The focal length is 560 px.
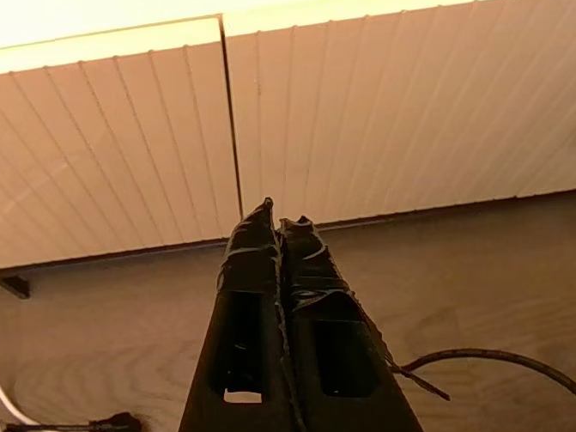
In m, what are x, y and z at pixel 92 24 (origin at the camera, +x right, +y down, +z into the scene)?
(-0.128, -0.125, 0.359)

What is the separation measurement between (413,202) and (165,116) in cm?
33.6

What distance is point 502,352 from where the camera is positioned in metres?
0.73

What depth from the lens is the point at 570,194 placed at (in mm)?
838

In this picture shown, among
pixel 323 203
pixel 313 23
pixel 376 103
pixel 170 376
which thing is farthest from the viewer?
pixel 170 376

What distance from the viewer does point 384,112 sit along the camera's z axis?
1.568 ft

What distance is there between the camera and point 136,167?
484mm

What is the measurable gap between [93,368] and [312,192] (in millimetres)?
448

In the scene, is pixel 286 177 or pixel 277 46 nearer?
pixel 277 46

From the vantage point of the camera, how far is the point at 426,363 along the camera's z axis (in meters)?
0.73

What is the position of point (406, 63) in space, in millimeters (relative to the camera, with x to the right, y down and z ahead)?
(82, -109, 423)

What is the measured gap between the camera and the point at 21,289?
797mm

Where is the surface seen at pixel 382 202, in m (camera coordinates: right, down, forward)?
(0.102, -0.014, 0.643)

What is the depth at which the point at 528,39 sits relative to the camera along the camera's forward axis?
0.43 m

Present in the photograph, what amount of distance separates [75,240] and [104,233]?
0.04 metres

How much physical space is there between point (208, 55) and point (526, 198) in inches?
23.89

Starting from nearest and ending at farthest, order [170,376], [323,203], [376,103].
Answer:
[376,103], [323,203], [170,376]

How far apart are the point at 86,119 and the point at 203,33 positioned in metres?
0.11

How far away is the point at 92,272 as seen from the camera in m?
0.83

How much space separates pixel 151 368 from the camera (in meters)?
0.78

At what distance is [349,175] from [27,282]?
0.56 meters

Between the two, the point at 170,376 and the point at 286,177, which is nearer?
the point at 286,177

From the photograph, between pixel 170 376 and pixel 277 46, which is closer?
pixel 277 46
